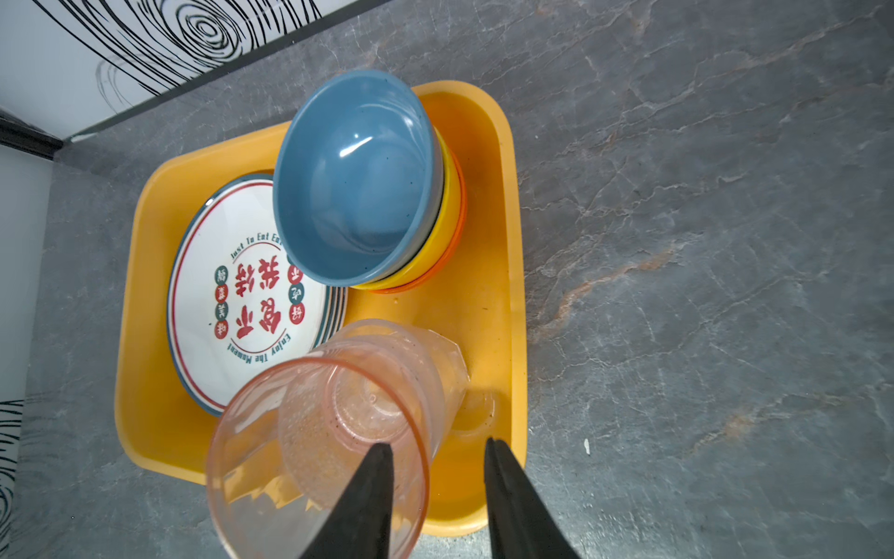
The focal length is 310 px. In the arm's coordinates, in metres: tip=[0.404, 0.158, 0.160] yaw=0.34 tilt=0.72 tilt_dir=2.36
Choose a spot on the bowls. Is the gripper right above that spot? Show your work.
Bowls: at (353, 194)
Going straight down, the gripper lands at: (504, 385)
Offset right in the image ≈ -0.090 m
Offset up in the image ≈ 0.125 m
Image right, in the arm's axes = (cos(yaw), sin(yaw)) = (cos(0.34), sin(0.34)) = (0.943, 0.333)
Image up, in the arm's axes = (-sin(yaw), cos(yaw)) = (-0.333, 0.943)
Move = offset right * image right + offset up * image up = -0.090 * (0.943, 0.333) + 0.125 * (-0.333, 0.943) = (-0.126, 0.088) m
New position = tip + move = (0.404, 0.158) + (-0.126, 0.088) = (0.278, 0.246) m
Distance to move = sqrt((-0.126)^2 + 0.088^2) = 0.154 m
Lined up (within 0.02 m)? 0.154 >= 0.02, so no
